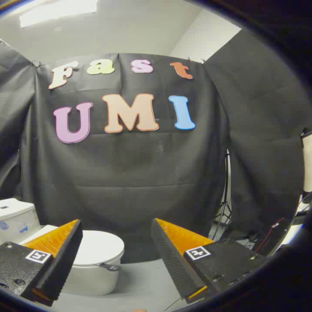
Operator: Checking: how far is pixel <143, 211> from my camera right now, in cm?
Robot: Roughly 73.5cm.
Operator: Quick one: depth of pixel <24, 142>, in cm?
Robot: Roughly 53.8cm.
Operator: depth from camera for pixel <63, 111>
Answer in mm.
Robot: Roughly 658mm.
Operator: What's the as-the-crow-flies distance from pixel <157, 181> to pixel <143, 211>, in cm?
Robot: Roughly 21.2cm.
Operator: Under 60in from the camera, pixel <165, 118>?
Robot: Yes.
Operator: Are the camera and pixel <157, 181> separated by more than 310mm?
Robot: Yes.
